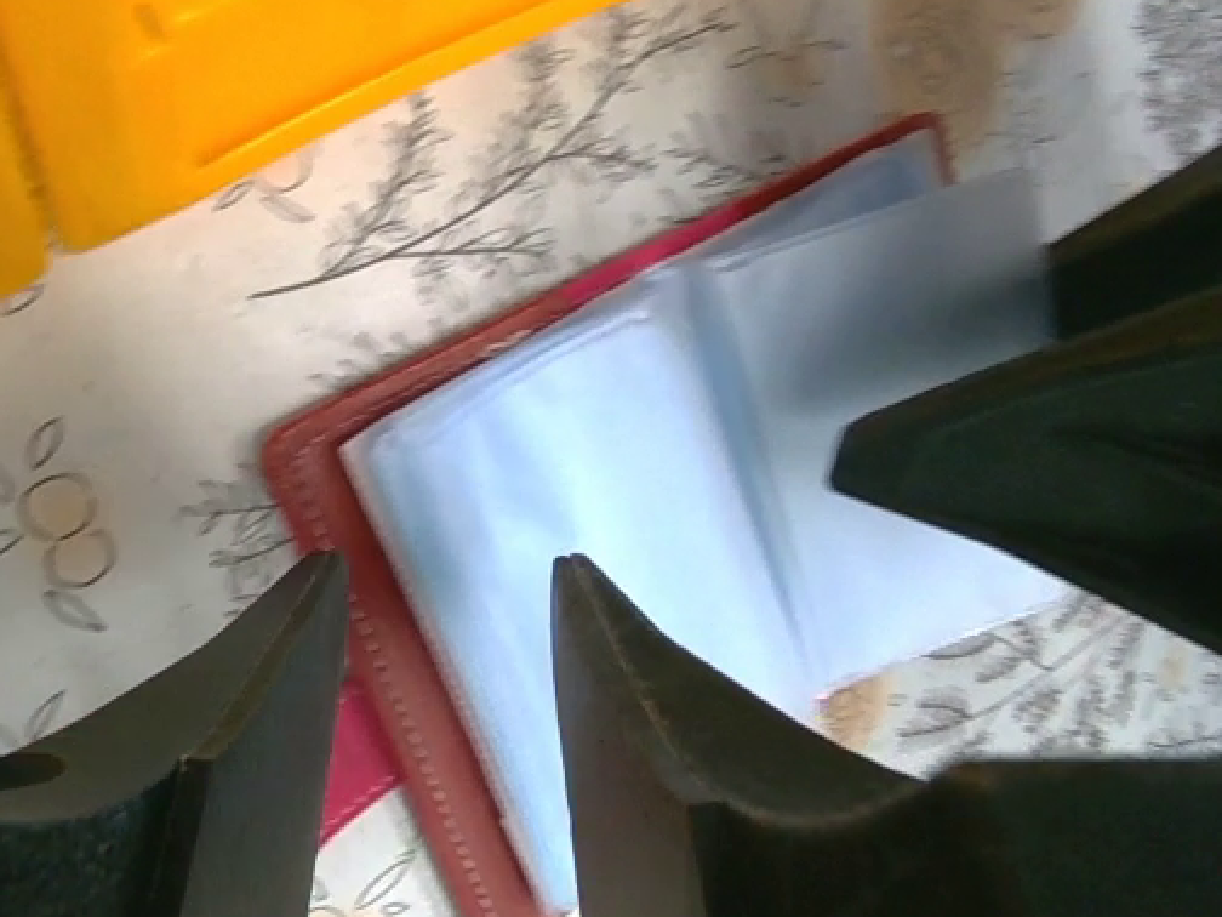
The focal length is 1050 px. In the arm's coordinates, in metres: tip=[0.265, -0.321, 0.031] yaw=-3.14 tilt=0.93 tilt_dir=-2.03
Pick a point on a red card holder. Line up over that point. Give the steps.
Red card holder: pixel (420, 745)
Where the gripper would land: (402, 554)
Gap right in the image ≈ 0.006 m
Gap up in the image ≈ -0.033 m
Image right, in the arm's axes = (cos(yaw), sin(yaw)) = (cos(-3.14), sin(-3.14)) = (-1.000, -0.002)
Image up, in the arm's axes = (-sin(yaw), cos(yaw)) = (0.002, -1.000)
Move = gap right · image right + gap up · image up = 0.006 · (-1.000, -0.002) + (-0.033) · (0.002, -1.000) = (-0.006, 0.033) m
Goal = tip + move = (0.265, -0.321) + (-0.006, 0.033) = (0.259, -0.288) m
Distance to move = √((-0.006)² + 0.033²) = 0.034 m
Lined up before the move (within 0.02 m)? 0.034 ≥ 0.02, so no
